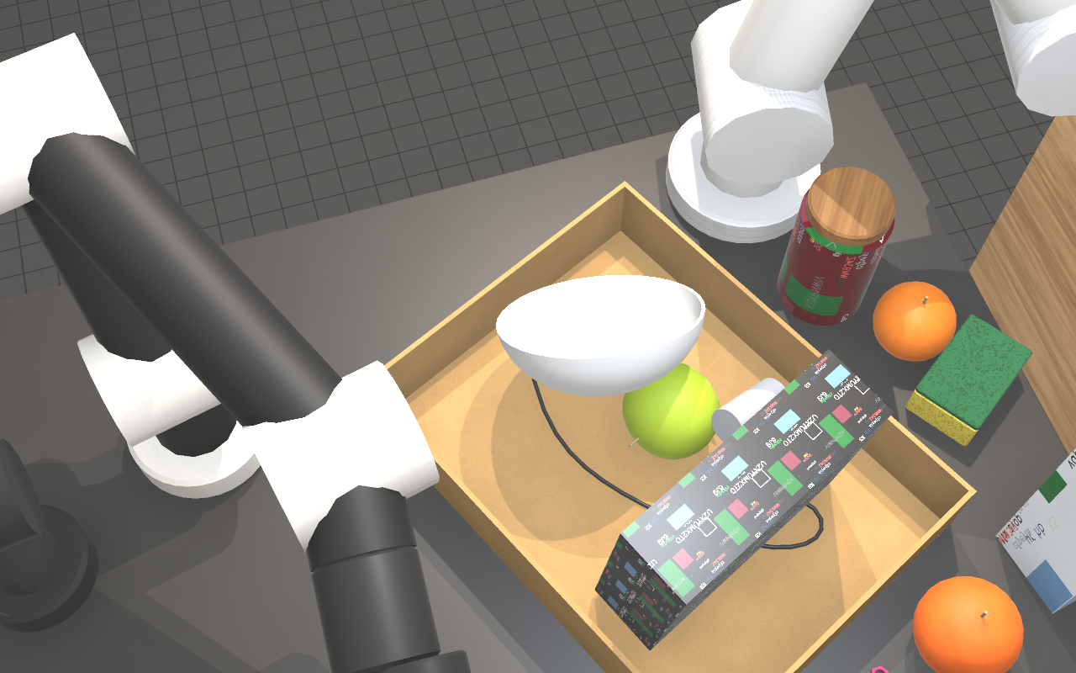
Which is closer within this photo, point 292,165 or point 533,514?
point 533,514

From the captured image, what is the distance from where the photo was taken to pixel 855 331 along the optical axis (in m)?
1.166

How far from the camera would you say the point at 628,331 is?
1109 millimetres

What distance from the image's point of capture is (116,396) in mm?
949

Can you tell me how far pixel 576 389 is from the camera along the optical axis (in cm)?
99.8

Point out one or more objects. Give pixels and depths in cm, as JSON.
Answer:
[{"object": "sponge", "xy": [968, 379], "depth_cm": 109.7}, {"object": "jar", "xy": [836, 245], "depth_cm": 105.5}]

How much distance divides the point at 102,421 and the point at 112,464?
43mm

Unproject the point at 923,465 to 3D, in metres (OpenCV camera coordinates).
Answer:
(0.313, 0.105, 1.044)

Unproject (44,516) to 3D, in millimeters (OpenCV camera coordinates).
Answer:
(-402, 146, 1049)

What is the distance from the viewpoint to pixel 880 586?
0.979 m

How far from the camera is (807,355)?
1.081 m

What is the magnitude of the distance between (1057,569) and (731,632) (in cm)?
25.8

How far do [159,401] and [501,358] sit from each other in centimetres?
31.5

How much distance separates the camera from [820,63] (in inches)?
40.62

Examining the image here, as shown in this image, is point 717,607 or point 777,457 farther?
point 717,607

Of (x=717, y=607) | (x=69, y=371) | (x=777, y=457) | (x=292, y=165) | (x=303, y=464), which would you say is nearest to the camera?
(x=303, y=464)

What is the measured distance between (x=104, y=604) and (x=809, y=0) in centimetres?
73.6

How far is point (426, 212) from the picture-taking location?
4.033 ft
